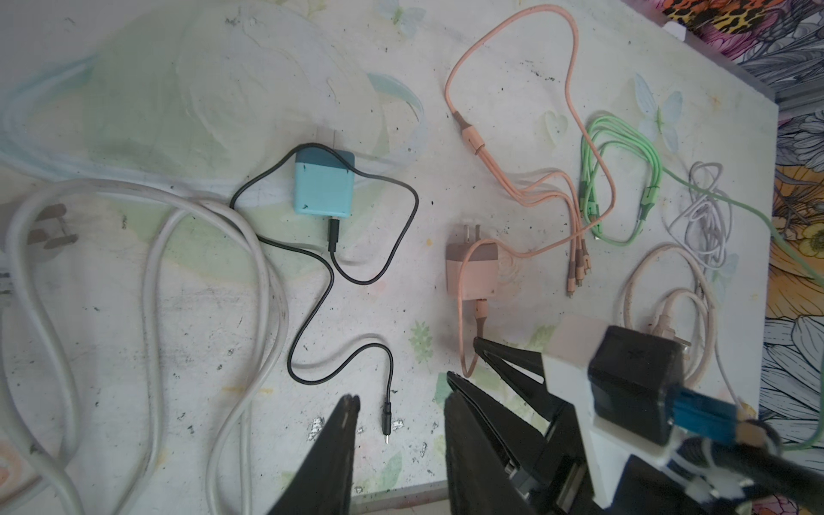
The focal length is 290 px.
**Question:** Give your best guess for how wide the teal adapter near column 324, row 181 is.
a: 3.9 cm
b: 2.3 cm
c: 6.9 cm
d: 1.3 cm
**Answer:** a: 3.9 cm

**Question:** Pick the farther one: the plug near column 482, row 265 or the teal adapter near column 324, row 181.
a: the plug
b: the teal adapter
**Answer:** a: the plug

